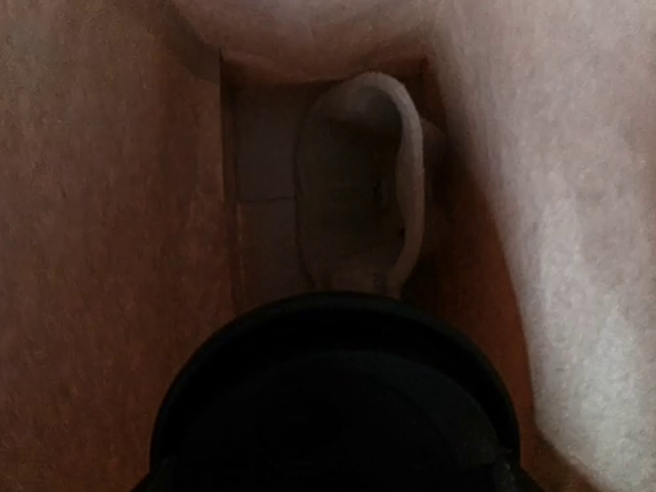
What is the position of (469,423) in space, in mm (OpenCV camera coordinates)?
(29, 36, 85)

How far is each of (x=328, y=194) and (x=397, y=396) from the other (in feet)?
0.647

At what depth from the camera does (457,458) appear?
84mm

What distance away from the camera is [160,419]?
0.092 metres

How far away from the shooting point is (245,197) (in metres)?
0.277

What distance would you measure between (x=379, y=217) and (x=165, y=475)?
0.210 metres

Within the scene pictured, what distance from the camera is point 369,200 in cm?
27.2

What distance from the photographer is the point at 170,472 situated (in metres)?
0.085

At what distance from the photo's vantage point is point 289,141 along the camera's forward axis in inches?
10.75

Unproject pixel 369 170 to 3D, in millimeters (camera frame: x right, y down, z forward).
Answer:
(25, -45, 271)

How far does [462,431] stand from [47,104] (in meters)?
0.149

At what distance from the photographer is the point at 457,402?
86 mm

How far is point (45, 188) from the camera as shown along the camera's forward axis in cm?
12.4

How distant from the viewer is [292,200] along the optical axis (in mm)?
275

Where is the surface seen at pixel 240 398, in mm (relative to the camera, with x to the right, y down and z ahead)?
(-17, 30, 86)

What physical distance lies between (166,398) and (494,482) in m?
0.072
